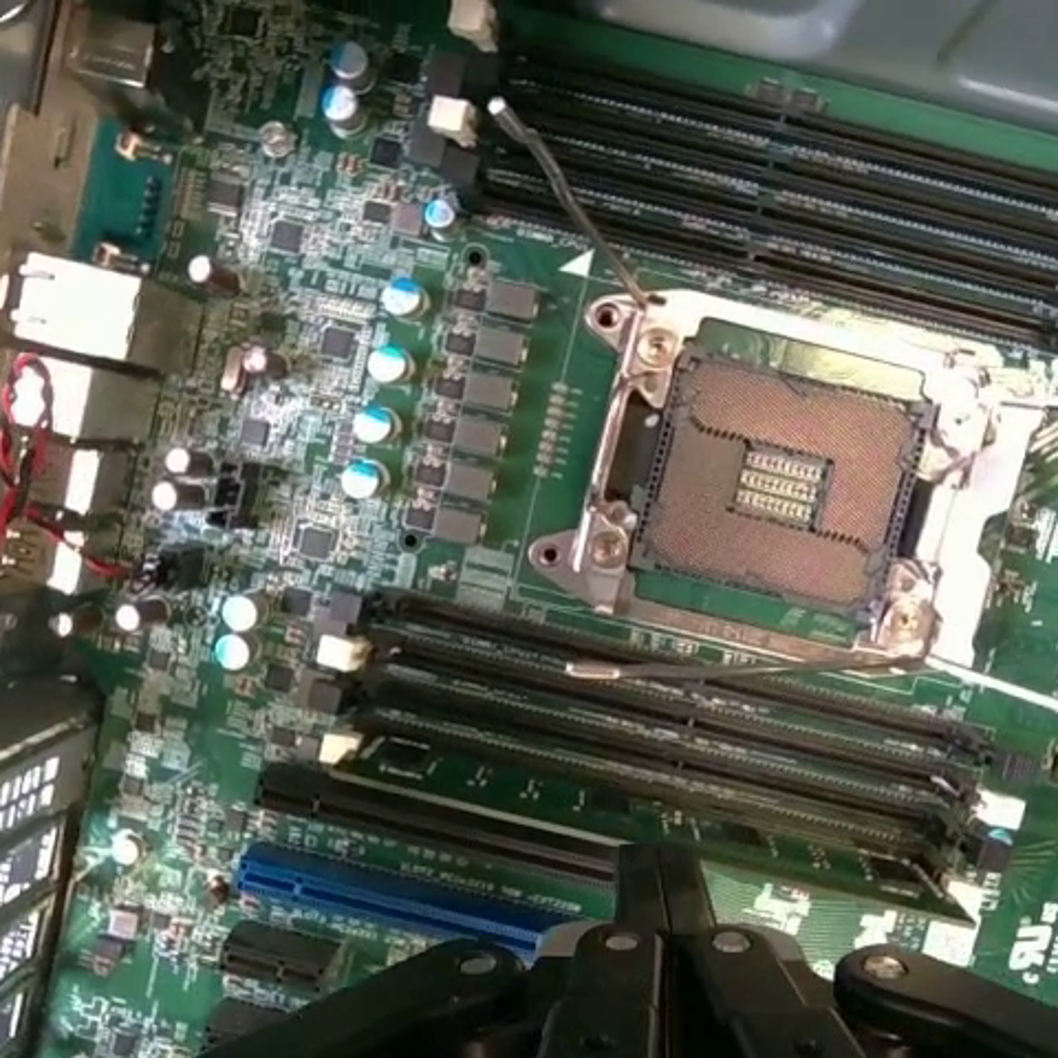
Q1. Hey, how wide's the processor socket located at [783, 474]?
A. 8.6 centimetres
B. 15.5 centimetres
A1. A

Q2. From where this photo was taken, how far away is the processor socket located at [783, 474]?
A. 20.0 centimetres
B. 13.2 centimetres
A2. A

